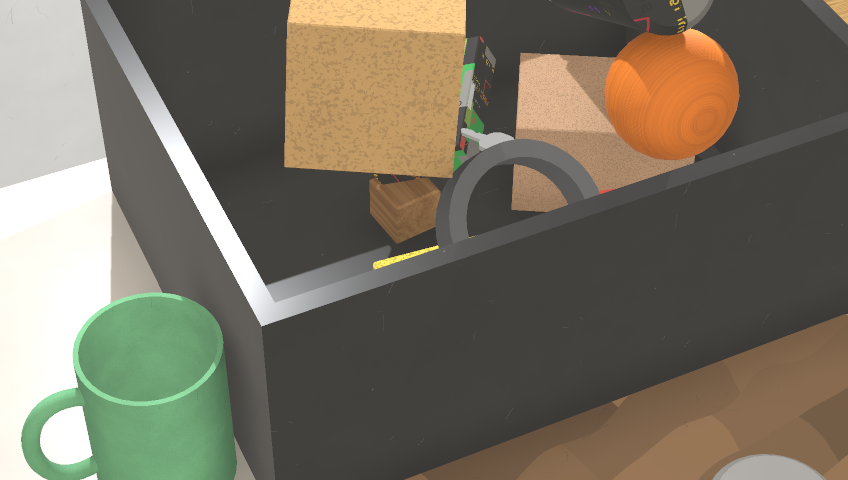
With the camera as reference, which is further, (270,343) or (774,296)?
(774,296)

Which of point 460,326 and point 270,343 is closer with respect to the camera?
point 270,343

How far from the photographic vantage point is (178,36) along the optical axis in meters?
1.089

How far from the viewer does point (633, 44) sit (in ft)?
3.435

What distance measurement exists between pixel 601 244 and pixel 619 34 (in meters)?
0.369

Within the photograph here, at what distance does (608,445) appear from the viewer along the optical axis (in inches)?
40.11

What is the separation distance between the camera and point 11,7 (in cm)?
125.7

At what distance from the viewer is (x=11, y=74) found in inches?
51.06

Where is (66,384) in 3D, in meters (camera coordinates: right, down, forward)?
(-0.215, 0.087, 1.049)

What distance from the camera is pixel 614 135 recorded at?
109.8 centimetres

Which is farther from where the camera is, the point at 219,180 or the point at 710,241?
the point at 219,180

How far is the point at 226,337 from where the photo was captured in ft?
3.116

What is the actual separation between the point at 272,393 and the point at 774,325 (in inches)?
13.35

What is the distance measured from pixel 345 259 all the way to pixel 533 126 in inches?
5.81

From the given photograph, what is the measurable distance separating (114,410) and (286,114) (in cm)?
19.2

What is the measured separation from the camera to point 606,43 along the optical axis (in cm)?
126.6

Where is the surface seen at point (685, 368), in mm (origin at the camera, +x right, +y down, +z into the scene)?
(158, 78, 1053)
